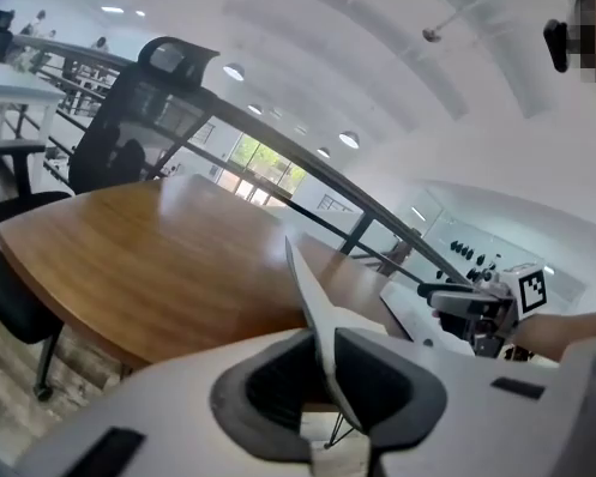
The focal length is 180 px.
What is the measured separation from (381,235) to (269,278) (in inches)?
107.81

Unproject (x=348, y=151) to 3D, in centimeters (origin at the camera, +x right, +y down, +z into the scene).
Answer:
(187.0, -336.9, 639.4)

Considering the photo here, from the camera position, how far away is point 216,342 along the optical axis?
0.526 feet

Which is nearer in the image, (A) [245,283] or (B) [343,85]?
(A) [245,283]

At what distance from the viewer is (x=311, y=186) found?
731.4 cm

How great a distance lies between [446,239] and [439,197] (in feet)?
3.66

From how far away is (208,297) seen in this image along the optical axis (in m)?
0.21

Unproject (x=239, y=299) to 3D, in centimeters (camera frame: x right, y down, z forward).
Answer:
(-7.9, 8.0, 23.3)

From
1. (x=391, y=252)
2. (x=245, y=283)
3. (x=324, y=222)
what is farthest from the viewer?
(x=391, y=252)

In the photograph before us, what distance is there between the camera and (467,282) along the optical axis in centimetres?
117.5

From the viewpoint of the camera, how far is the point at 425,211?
386.8 cm

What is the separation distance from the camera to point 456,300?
17.9 cm

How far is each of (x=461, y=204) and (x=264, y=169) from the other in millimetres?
7083

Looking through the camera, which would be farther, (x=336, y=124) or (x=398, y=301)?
(x=336, y=124)

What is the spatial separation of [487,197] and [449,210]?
231.5cm

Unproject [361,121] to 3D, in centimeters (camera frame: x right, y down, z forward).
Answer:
(179.1, -348.9, 460.5)

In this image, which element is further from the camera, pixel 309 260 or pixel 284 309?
pixel 309 260

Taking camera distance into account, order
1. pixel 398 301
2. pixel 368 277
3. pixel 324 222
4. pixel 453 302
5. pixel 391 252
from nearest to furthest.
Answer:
pixel 453 302 < pixel 398 301 < pixel 368 277 < pixel 324 222 < pixel 391 252

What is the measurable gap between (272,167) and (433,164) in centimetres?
616.4

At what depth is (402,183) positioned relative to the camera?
3.60 meters

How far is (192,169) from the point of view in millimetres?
7083

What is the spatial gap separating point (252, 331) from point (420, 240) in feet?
3.66

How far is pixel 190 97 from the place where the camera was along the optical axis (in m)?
0.49
